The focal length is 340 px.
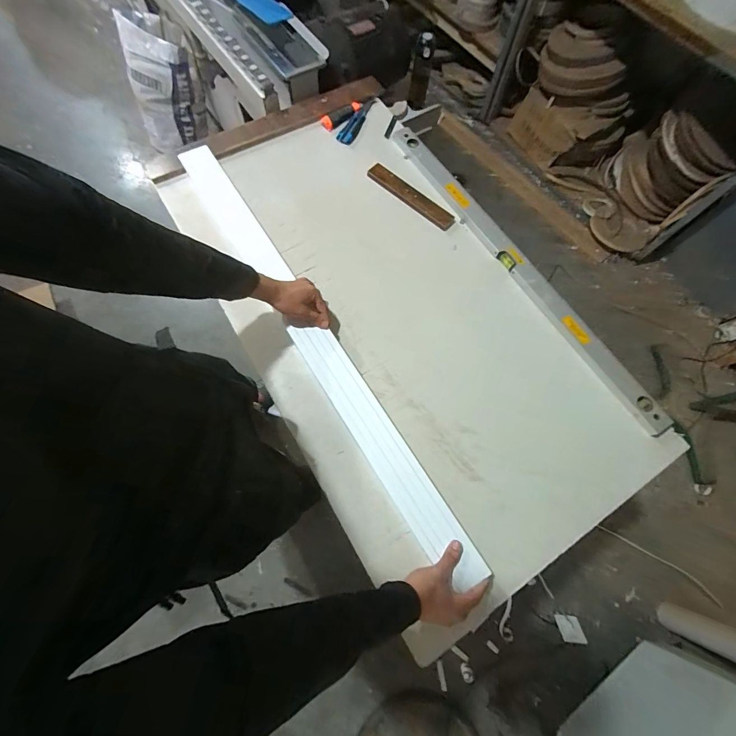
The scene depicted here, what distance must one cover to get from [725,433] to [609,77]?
5.602 ft

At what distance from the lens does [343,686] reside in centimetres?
114.0

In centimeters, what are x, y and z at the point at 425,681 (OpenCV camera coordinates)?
(19.8, 107.4, 116.2)

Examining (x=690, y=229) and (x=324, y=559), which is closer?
(x=324, y=559)

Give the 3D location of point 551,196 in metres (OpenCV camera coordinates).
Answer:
(1.025, -0.959, 1.898)

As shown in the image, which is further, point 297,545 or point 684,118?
point 684,118

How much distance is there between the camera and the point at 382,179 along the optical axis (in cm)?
89.8

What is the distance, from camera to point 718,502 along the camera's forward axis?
57.19 inches

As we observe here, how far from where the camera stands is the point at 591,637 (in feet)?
3.853

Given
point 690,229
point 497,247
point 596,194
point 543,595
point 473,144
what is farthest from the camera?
point 473,144

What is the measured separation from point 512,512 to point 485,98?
94.40 inches

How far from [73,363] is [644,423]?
3.102 ft

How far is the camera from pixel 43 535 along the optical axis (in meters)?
0.280

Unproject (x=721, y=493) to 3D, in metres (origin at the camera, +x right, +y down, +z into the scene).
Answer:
(1.516, 0.539, 1.456)

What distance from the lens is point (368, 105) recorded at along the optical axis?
982mm

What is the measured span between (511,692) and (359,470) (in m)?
1.138

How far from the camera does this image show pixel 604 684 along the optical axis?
41.58 inches

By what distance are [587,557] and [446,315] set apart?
1.189 m

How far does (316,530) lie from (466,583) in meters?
0.943

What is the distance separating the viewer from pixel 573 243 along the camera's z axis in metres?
1.809

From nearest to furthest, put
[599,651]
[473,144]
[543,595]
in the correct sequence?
1. [599,651]
2. [543,595]
3. [473,144]

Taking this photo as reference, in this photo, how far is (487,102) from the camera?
2.053m

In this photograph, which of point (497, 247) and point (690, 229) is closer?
point (497, 247)
